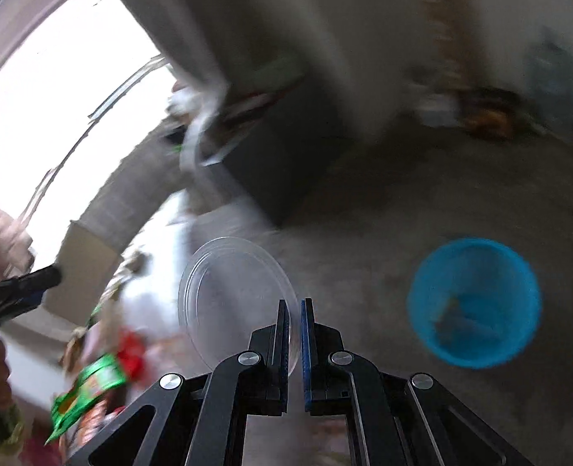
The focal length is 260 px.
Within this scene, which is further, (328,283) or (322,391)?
(328,283)

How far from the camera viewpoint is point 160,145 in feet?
6.197

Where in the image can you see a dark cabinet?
(292, 164)

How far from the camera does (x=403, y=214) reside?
0.801 m

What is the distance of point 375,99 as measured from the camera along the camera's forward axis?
1.061 metres

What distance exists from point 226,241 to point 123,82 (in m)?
2.353

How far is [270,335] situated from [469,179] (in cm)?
93.8

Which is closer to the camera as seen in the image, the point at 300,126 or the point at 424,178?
the point at 424,178

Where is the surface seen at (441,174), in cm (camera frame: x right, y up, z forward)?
(56.9, 22.6, 80.7)

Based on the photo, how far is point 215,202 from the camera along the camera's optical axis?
42.94 inches

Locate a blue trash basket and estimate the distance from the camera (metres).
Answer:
[475,301], 0.482 metres

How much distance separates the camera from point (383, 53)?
3.197ft

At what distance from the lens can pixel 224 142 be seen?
936mm

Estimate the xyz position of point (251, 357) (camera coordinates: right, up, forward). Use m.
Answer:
(-0.012, -0.041, 0.078)

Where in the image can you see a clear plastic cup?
(233, 301)

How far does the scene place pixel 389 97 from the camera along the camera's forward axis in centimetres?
110.2

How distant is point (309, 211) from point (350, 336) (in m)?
0.566

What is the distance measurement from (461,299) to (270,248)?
74.6 centimetres

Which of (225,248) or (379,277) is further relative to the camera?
(379,277)

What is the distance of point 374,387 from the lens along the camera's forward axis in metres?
0.061
